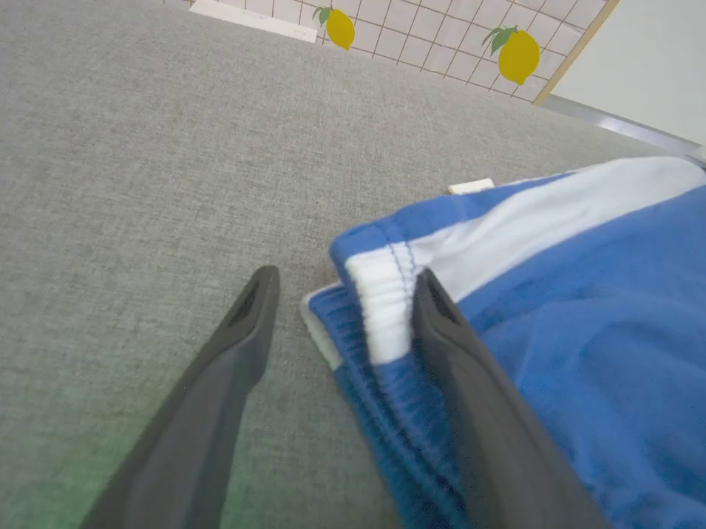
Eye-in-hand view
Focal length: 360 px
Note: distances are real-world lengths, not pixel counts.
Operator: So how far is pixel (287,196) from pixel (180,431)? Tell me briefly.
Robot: 9 centimetres
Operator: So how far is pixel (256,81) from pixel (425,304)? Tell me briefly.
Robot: 14 centimetres
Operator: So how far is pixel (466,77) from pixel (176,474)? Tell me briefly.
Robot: 80 centimetres
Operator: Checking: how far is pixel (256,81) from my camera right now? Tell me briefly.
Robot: Pixel (256,81) sits about 17 centimetres away.
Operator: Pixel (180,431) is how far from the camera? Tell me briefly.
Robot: 6 centimetres, roughly.
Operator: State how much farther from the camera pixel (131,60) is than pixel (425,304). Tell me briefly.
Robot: 6 centimetres more distance.
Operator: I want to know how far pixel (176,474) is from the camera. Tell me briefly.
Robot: Approximately 5 centimetres.
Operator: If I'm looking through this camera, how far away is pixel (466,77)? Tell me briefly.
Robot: Roughly 70 centimetres from the viewpoint.
